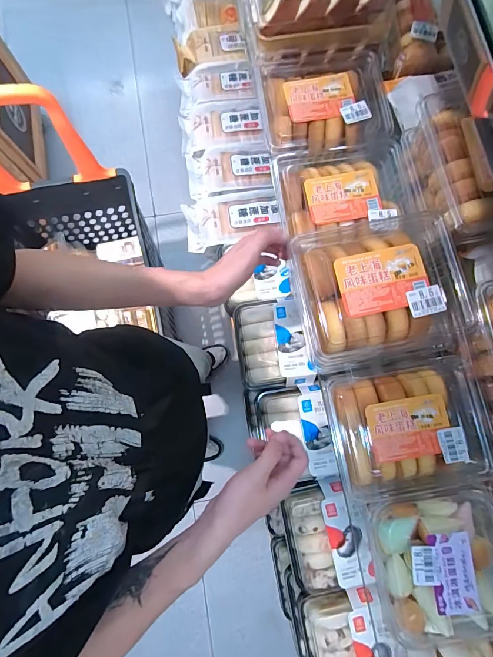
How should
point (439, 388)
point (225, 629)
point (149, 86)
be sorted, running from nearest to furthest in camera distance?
point (439, 388)
point (225, 629)
point (149, 86)

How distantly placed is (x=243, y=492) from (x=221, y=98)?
0.828 metres

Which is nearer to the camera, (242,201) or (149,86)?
(242,201)

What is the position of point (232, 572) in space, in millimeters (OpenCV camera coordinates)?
(-52, 895, 1238)

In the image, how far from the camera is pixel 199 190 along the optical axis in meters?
0.761

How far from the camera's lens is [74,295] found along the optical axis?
38.0cm

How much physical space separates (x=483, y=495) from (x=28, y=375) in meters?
0.494

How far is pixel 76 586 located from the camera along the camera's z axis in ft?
0.878

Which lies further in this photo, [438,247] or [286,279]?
[286,279]

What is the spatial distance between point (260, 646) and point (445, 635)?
44.23 inches

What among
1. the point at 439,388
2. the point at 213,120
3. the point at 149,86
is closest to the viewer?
the point at 439,388

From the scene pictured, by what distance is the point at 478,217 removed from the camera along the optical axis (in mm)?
390

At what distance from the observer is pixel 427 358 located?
426mm

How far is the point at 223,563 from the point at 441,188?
1.352 m

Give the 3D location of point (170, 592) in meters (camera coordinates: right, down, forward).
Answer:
(-0.071, 0.250, 0.321)

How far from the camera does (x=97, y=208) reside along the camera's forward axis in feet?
2.983

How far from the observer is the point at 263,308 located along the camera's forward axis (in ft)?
1.961

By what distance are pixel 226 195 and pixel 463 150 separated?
0.462m

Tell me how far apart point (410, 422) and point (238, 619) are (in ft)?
4.122

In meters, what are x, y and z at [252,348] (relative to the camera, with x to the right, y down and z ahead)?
(0.010, 0.036, 0.598)

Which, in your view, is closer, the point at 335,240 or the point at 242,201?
the point at 335,240

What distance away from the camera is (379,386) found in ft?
1.381

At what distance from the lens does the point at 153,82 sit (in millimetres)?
1590
